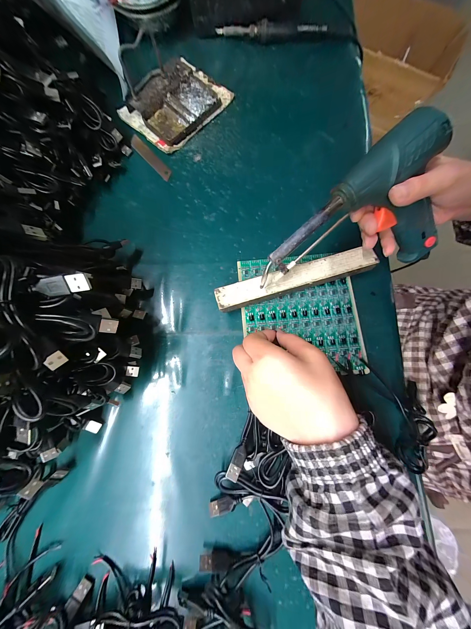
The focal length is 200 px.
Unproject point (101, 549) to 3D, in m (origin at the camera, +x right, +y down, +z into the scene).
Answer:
(-0.143, 0.252, 0.218)

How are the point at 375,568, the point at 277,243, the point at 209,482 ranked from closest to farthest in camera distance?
the point at 375,568 → the point at 209,482 → the point at 277,243

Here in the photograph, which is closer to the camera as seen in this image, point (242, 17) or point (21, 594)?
point (21, 594)

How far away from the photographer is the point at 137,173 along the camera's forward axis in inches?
12.28

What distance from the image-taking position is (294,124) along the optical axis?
1.079ft

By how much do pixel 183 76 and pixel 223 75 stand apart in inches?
2.79

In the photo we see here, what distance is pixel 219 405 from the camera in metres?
0.24

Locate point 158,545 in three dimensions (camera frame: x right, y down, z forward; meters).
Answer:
(-0.083, 0.246, 0.217)

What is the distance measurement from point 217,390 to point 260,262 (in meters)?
0.17

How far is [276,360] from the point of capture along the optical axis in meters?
0.17

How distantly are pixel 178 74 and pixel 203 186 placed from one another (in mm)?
184

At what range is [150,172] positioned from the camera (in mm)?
311

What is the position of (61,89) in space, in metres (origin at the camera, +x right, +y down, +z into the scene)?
(-0.206, -0.266, 0.241)

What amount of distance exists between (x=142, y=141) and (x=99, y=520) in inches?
20.02

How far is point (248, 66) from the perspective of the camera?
1.122 ft

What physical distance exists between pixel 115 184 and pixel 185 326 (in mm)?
247

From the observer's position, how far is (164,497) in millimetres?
224

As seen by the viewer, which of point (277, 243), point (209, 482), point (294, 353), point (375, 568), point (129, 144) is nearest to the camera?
point (375, 568)

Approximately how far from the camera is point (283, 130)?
323 millimetres

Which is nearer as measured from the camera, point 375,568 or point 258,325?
point 375,568

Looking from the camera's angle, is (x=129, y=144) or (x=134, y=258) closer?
(x=134, y=258)

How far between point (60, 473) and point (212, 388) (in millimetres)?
187

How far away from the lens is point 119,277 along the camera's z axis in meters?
0.24
